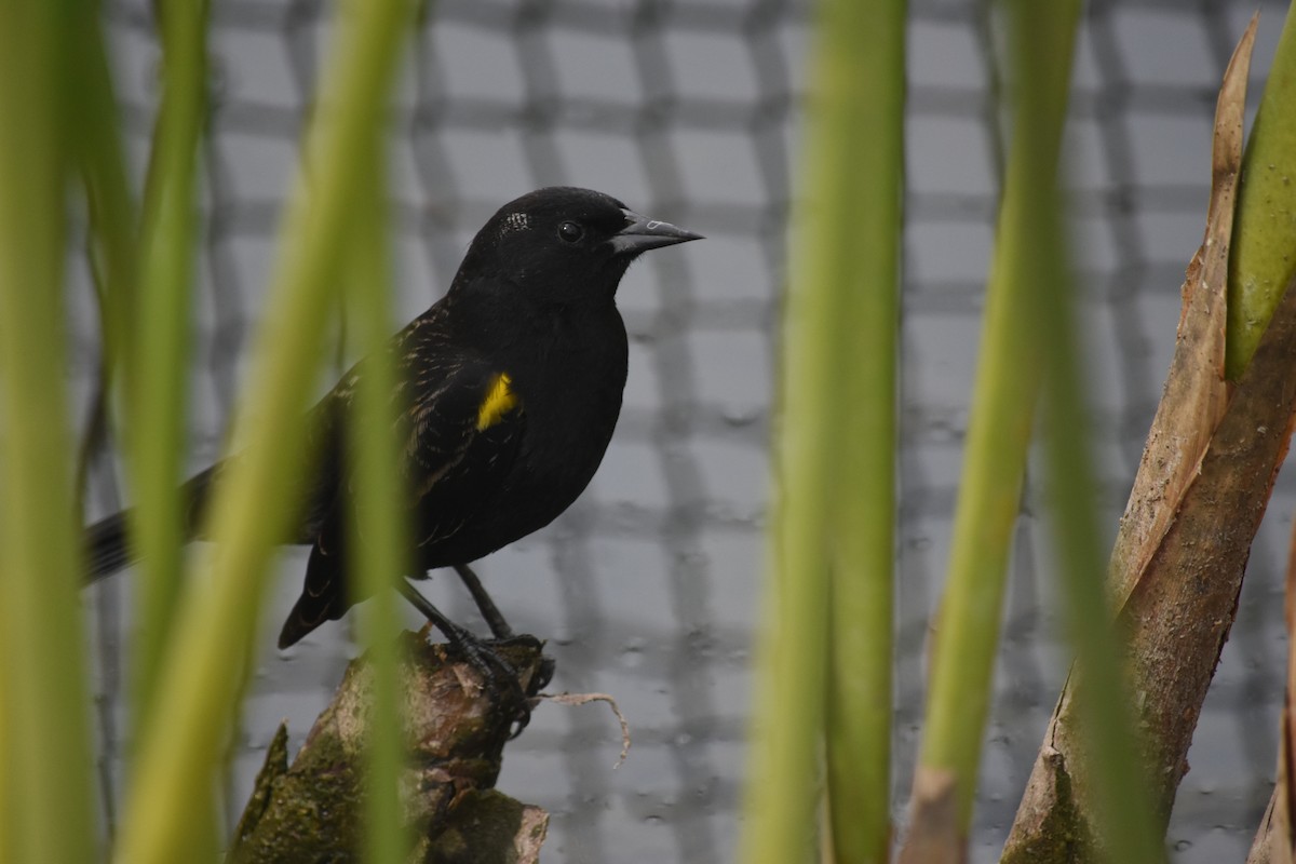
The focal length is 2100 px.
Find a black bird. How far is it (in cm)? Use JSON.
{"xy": [475, 404], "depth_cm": 44.9}
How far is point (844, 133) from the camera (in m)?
0.231
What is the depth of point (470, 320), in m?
0.469
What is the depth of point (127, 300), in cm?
25.6
